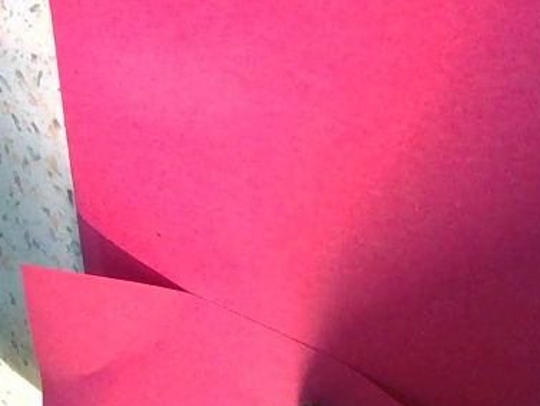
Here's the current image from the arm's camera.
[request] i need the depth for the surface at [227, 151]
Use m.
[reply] 0.083 meters or so.
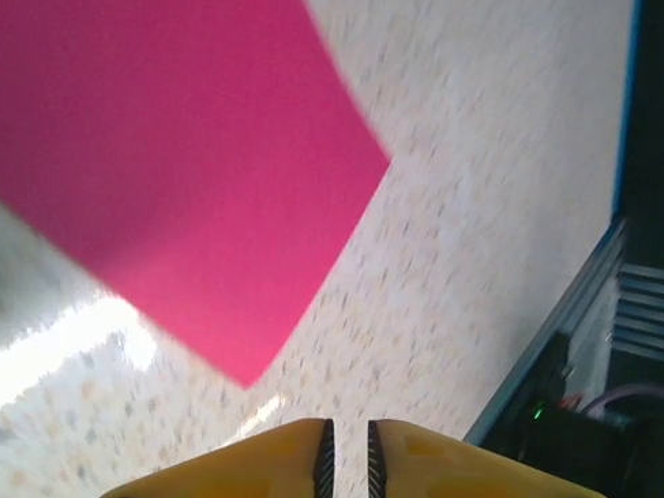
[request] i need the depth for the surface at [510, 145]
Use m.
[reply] 0.288 meters or so.
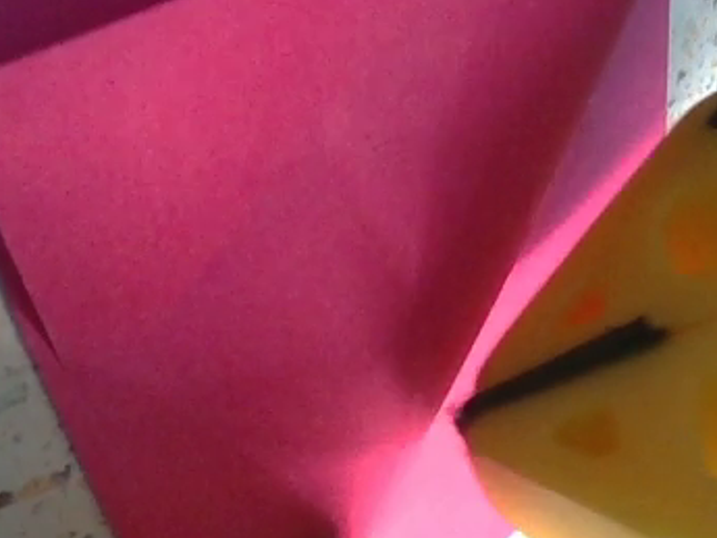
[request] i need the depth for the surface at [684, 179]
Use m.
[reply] 0.076 meters or so.
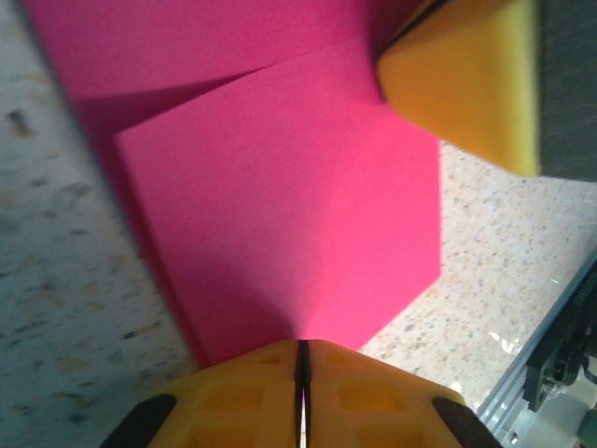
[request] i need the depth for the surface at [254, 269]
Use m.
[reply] 0.083 meters or so.
